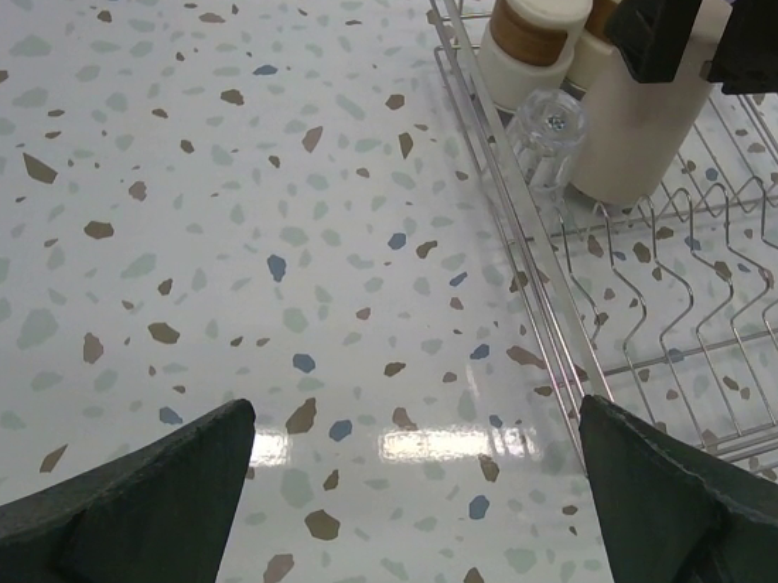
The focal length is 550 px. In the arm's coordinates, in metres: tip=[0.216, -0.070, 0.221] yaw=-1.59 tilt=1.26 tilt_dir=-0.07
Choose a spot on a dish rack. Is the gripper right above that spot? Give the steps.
Dish rack: at (717, 306)
Where the gripper would land: (382, 490)
Error right in the picture ≈ 0.260 m
Error up in the picture ≈ 0.143 m
Picture right, in the arm's axes = (cos(yaw), sin(yaw)) = (cos(-1.59), sin(-1.59)) = (-0.019, -1.000)
Picture up, in the arm's axes = (-sin(yaw), cos(yaw)) = (1.000, -0.019)
Move = error right × picture right + error up × picture up = 0.260 × (-0.019, -1.000) + 0.143 × (1.000, -0.019) = (0.138, -0.263) m
Target = tip + move = (0.216, -0.070) + (0.138, -0.263) = (0.354, -0.333) m
Distance to move = √(0.138² + (-0.263)²) = 0.297 m
Lined up (within 0.02 m)? 0.297 ≥ 0.02, so no
